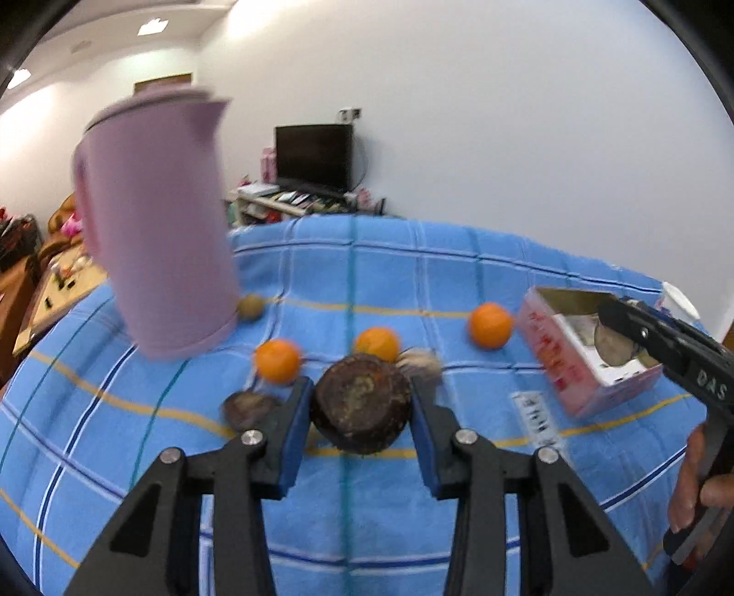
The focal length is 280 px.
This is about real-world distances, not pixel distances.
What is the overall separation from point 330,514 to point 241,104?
3221 millimetres

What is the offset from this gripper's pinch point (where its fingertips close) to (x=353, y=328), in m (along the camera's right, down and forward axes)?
(-0.006, -0.021, 0.139)

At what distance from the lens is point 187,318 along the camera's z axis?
21.1 centimetres

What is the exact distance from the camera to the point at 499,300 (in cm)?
31.5

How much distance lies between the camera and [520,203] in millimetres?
1107

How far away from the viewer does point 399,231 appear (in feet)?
1.103

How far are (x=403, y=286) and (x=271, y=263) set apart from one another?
158 millimetres

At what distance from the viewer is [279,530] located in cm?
12.1

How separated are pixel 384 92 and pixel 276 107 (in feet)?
3.664

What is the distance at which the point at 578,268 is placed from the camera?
1.098ft

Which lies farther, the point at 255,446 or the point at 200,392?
the point at 200,392

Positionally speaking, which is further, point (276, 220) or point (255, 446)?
point (276, 220)

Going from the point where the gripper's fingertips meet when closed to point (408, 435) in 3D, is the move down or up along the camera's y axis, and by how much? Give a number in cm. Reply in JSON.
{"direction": "down", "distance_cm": 5.0}

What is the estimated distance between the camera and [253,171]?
2420 millimetres

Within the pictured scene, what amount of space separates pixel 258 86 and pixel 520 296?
2.823 metres

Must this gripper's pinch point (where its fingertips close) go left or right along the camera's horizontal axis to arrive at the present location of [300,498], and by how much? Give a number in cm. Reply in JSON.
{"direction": "left", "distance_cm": 3.5}

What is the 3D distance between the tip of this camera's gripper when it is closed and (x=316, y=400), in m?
0.030

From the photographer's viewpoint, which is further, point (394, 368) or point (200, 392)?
point (200, 392)

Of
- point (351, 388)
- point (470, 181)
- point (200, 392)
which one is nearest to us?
point (351, 388)

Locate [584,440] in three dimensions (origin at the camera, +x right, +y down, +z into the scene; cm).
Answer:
(19.6, 11.0, 16.6)

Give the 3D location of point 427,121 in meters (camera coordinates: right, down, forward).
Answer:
(0.365, -1.023, 1.205)

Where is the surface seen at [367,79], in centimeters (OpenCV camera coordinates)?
(5.0, -142.7, 126.5)

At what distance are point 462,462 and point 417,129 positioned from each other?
162.1 centimetres

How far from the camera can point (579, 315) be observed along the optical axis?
12.25 inches

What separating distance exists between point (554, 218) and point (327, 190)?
1.350 meters

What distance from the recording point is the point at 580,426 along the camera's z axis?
179 millimetres

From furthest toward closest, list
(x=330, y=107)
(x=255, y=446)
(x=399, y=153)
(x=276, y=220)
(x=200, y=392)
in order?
(x=276, y=220)
(x=330, y=107)
(x=399, y=153)
(x=200, y=392)
(x=255, y=446)
